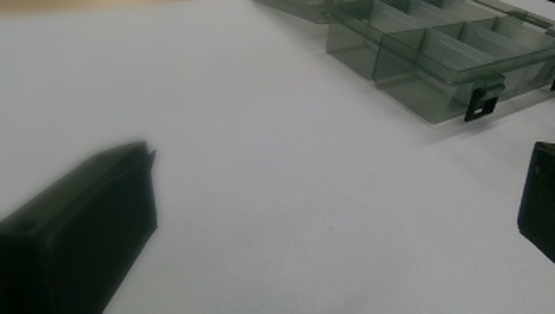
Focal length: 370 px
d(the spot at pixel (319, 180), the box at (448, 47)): 15 centimetres
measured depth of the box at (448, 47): 27 centimetres
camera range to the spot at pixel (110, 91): 25 centimetres
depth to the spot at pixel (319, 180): 20 centimetres
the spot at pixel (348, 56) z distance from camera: 30 centimetres
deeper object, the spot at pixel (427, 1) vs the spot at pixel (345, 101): the spot at pixel (427, 1)
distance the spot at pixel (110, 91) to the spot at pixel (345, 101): 16 centimetres
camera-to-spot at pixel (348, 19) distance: 28 centimetres
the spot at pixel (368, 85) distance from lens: 28 centimetres
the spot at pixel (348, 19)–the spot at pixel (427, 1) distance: 13 centimetres
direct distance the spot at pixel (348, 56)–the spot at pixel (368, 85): 3 centimetres
